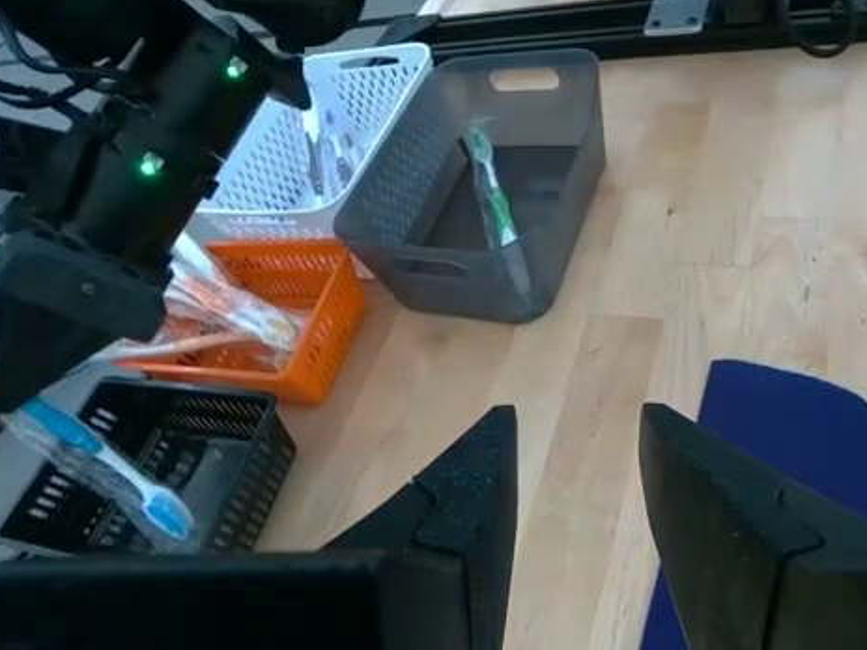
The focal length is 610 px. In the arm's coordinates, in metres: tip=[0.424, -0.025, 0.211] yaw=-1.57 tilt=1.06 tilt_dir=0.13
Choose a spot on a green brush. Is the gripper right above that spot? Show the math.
Green brush: pixel (492, 185)
Going straight down, the gripper lands: below the picture
Offset right in the picture ~ -0.077 m
Offset up in the picture ~ 0.324 m
Picture right, in the arm's axes = (cos(yaw), sin(yaw)) = (cos(-1.57), sin(-1.57)) = (0.001, -1.000)
Picture up, in the arm's axes = (-sin(yaw), cos(yaw)) = (1.000, 0.001)
Move = offset right * picture right + offset up * picture up = -0.077 * (0.001, -1.000) + 0.324 * (1.000, 0.001) = (0.324, 0.077) m
New position = tip + move = (0.424, -0.025) + (0.324, 0.077) = (0.748, 0.052) m
Distance to move = sqrt(0.324**2 + 0.077**2) = 0.333 m
Lined up (within 0.02 m)? 0.333 >= 0.02, so no
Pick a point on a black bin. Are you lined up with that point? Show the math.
Black bin: pixel (260, 479)
Going straight down, the gripper lands: below the picture
Offset right in the picture ~ -0.215 m
Offset up in the picture ~ 0.100 m
Picture right, in the arm's axes = (cos(yaw), sin(yaw)) = (cos(-1.57), sin(-1.57)) = (0.001, -1.000)
Picture up, in the arm's axes = (-sin(yaw), cos(yaw)) = (1.000, 0.001)
Move = offset right * picture right + offset up * picture up = -0.215 * (0.001, -1.000) + 0.100 * (1.000, 0.001) = (0.100, 0.215) m
New position = tip + move = (0.424, -0.025) + (0.100, 0.215) = (0.524, 0.190) m
Distance to move = sqrt(0.100**2 + 0.215**2) = 0.237 m
Lined up (within 0.02 m)? 0.237 >= 0.02, so no
